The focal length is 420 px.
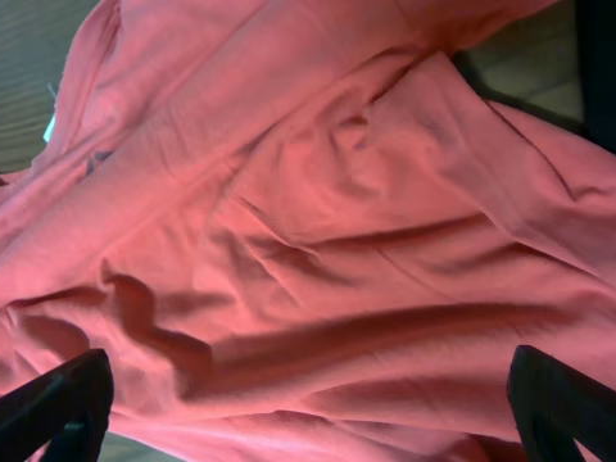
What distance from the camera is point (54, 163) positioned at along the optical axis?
0.32 metres

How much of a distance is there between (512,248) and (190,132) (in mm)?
213

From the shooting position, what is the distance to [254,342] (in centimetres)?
28.6

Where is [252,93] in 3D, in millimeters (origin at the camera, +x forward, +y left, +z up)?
(264, 36, 88)

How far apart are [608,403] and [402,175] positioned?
18.9 centimetres

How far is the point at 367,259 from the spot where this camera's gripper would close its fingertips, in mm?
168

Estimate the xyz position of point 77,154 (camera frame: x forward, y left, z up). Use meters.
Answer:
(0.310, 0.173, 0.057)

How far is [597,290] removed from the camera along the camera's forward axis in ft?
0.71

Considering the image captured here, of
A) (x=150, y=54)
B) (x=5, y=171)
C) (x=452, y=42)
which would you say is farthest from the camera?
(x=5, y=171)

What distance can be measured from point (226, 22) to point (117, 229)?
165 millimetres

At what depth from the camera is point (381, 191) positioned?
9.87 inches

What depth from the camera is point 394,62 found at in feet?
0.79

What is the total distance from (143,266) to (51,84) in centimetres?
15.5

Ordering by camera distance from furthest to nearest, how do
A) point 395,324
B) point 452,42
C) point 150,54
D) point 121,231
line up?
point 121,231 > point 150,54 > point 395,324 > point 452,42

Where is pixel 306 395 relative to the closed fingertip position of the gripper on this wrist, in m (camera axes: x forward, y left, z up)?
(0.182, 0.001, -0.075)

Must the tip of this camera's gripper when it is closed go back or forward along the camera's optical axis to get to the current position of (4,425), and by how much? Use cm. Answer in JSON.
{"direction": "back", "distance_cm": 3.2}

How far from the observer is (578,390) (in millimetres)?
73

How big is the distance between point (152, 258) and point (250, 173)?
0.10m

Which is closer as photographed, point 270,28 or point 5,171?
point 270,28

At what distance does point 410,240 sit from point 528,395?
0.538ft

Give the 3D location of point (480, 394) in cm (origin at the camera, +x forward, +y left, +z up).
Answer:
(24.2, -10.1, -9.5)

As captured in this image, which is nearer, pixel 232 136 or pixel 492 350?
pixel 492 350

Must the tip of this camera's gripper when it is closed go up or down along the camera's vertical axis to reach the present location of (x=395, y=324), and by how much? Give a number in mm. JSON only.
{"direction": "down", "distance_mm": 23}

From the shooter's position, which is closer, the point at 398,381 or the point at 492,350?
the point at 492,350

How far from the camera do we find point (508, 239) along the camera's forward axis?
23.3 cm

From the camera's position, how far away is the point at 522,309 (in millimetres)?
231

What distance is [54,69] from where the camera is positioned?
30.8 centimetres
